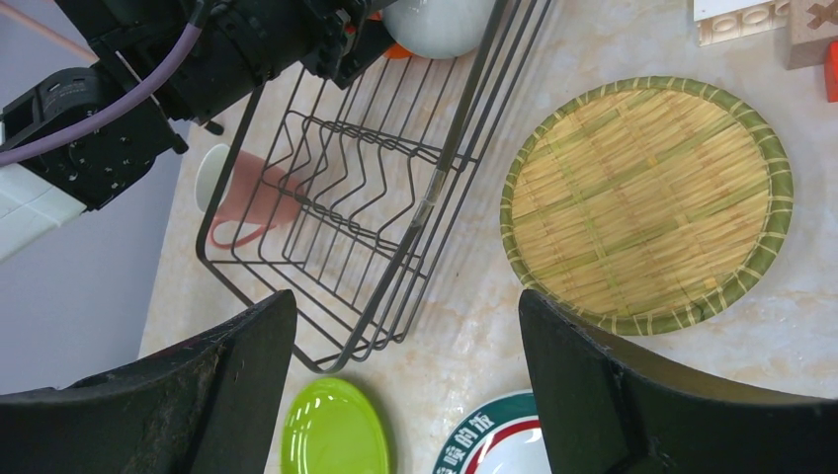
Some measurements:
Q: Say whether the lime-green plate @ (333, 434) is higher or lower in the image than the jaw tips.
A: lower
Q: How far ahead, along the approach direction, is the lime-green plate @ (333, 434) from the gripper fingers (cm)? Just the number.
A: 4.6
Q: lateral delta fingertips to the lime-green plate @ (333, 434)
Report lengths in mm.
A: 82 left
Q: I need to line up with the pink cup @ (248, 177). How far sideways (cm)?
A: 18.2 left
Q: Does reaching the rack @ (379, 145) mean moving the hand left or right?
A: left
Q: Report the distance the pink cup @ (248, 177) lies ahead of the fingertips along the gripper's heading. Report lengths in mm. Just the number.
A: 272
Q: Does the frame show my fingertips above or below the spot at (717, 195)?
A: below
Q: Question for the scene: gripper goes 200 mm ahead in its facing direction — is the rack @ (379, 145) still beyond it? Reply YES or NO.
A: YES
